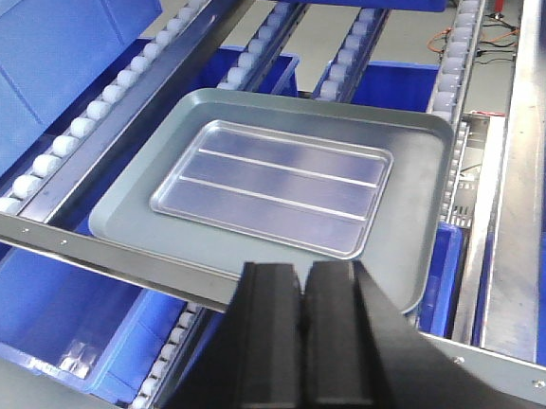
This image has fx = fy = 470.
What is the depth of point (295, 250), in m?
0.413
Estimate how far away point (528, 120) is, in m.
0.457
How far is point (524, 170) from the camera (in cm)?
40.9
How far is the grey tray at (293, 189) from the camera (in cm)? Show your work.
True size ≈ 32.4 cm
Edge pixels: (134, 159), (437, 217)
Size in the image = √((437 - 134)² + (217 - 159)²) = 309 px
Depth = focal length × true size / size in the image = 470 × 32.4 / 309 = 49.3 cm
